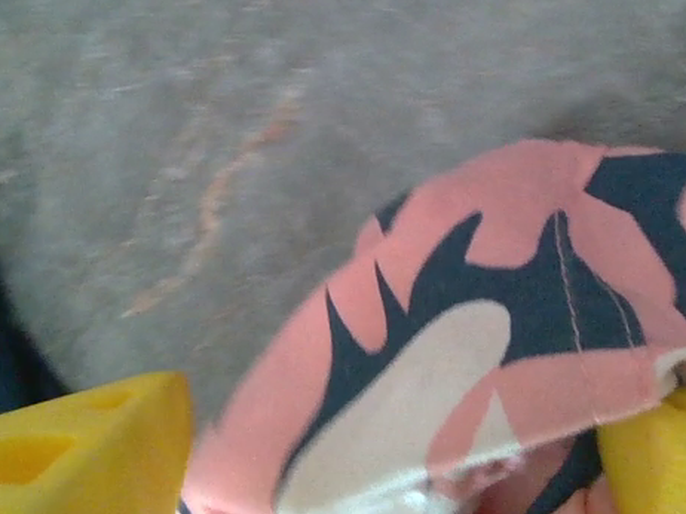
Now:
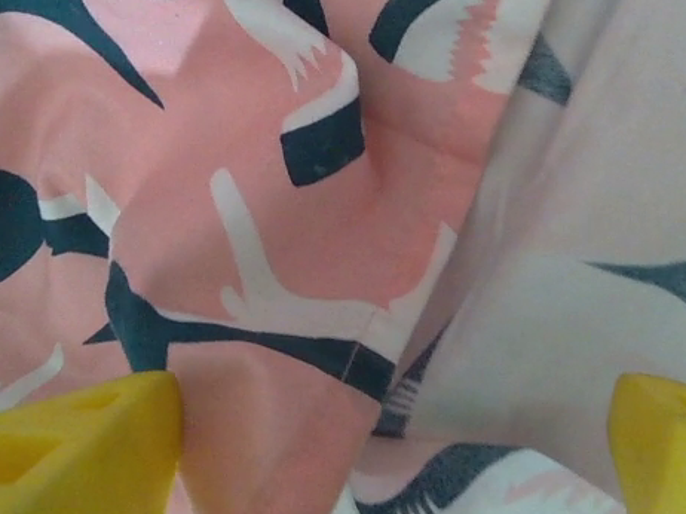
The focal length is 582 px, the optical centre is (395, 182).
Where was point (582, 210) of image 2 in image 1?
out of view
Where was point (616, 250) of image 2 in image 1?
out of view
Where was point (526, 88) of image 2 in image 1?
out of view
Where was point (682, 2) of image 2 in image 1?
out of view
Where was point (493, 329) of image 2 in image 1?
out of view
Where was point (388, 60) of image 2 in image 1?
out of view
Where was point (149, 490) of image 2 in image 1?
on the gripper
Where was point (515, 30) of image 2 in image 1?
out of view
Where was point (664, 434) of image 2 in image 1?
on the gripper
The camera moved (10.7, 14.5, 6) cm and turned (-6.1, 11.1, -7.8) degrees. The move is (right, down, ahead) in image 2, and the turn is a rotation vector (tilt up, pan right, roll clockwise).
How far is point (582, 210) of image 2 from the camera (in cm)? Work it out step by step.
Same point in image 1: out of view, so can't triangulate
Estimated depth ≈ 13.6 cm
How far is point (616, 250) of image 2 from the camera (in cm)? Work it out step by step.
Same point in image 1: out of view, so can't triangulate
Estimated depth ≈ 13.6 cm
